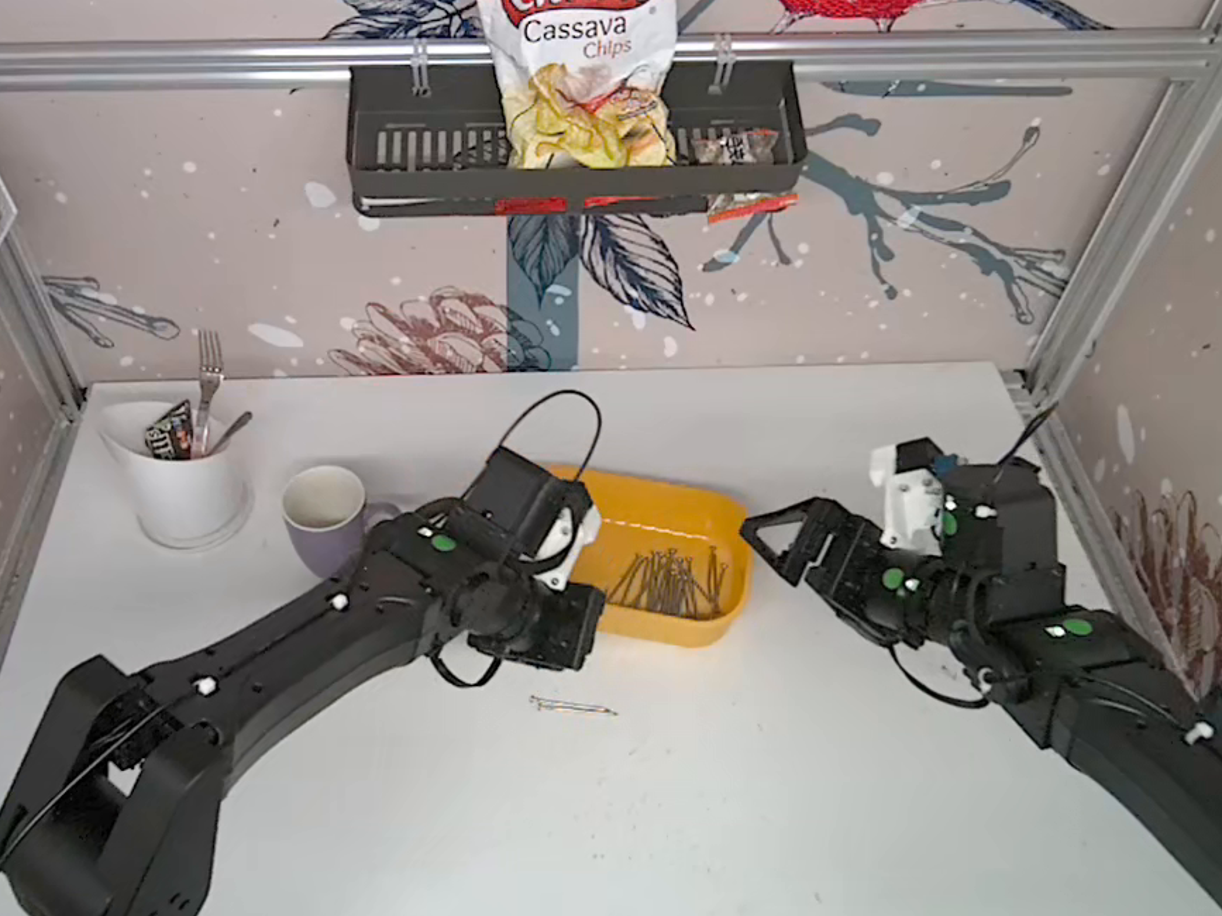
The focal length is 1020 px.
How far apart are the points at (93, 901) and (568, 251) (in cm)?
87.6
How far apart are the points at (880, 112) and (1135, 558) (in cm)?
55.8
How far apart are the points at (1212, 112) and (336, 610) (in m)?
0.963
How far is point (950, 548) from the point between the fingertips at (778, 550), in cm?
18.4
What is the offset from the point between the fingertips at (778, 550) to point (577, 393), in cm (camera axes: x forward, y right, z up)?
-9.4, -17.1, 12.1
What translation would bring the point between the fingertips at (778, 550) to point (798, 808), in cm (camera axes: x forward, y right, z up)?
6.0, 3.3, -23.1
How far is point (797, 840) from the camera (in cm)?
88.7
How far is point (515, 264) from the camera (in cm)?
117.9
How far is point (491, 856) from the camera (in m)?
0.877
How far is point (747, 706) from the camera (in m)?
0.971
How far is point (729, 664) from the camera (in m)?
1.000
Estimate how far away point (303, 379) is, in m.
1.275
